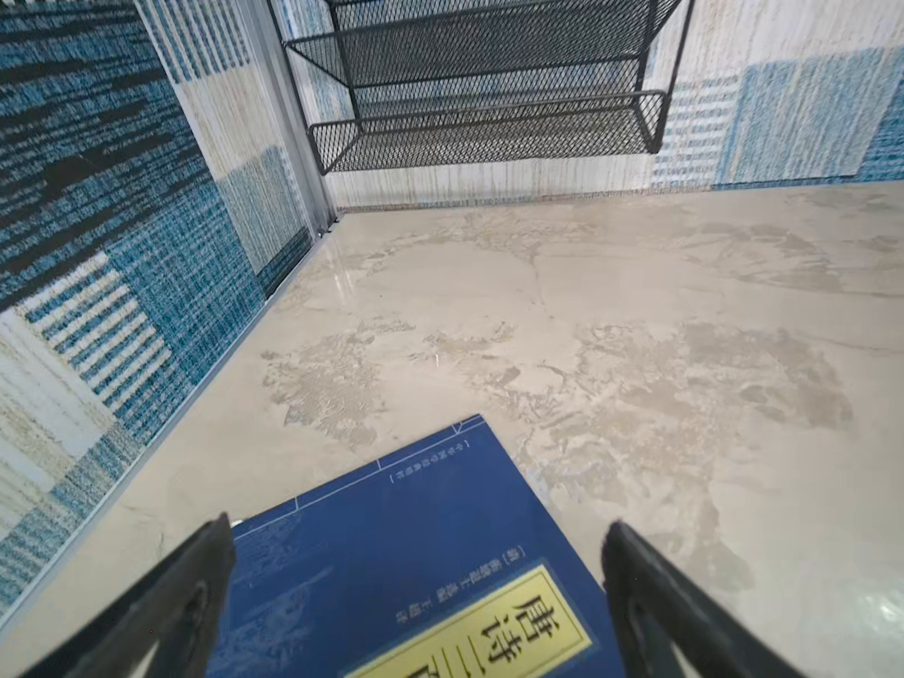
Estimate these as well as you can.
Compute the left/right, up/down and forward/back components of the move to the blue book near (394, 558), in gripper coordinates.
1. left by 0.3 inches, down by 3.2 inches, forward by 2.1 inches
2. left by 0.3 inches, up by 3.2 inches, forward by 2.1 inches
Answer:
1.
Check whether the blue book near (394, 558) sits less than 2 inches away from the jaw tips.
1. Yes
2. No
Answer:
2.
